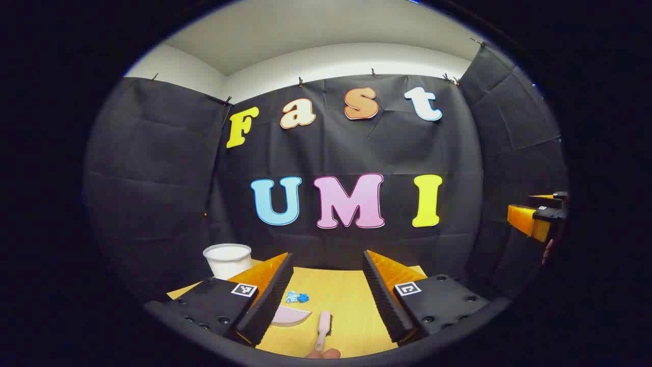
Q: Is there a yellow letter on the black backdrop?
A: Yes, there are yellow letters on the backdrop.
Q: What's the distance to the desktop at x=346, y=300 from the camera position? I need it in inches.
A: 20.6 in
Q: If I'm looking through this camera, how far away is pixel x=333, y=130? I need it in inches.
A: 34.9 in
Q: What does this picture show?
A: It shows a fisheye view of a gripper over a wooden table with a few small items, in front of a black backdrop with colourful letters.
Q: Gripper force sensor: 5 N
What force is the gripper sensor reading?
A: The gripper force sensor reads 5 N.
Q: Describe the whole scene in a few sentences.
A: A fisheye view looks over a wooden table with a white container, a small blue item and pale pink items on it, between two black and orange gripper jaws. Behind the table, black cloth hangs on the walls, with large colourful letters spelling "Fast UMI". Another orange and black shape shows at the right side.
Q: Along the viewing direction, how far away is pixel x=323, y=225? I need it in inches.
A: 35.3 in
